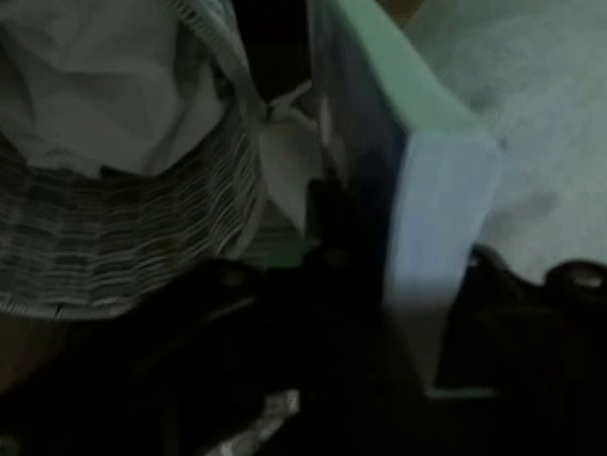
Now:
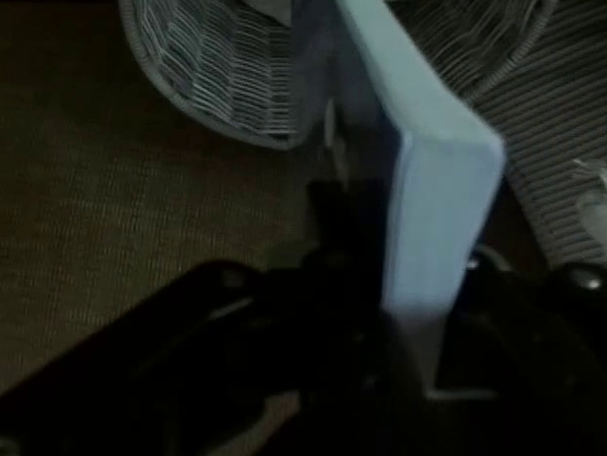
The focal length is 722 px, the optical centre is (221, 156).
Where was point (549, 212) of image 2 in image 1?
hidden
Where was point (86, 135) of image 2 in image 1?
out of view
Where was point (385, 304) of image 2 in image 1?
on the gripper
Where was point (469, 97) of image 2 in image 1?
hidden
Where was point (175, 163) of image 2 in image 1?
out of view
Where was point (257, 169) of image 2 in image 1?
out of view
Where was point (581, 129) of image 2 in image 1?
hidden
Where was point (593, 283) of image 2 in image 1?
on the gripper
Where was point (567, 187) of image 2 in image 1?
hidden
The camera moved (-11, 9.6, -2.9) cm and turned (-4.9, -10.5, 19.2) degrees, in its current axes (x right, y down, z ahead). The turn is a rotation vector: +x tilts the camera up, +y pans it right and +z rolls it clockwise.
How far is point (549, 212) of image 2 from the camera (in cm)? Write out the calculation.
In image 1: hidden, so can't triangulate
Estimated depth: about 57.8 cm
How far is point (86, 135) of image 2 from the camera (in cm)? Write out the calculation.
In image 1: out of view, so can't triangulate
Estimated depth: about 64.4 cm
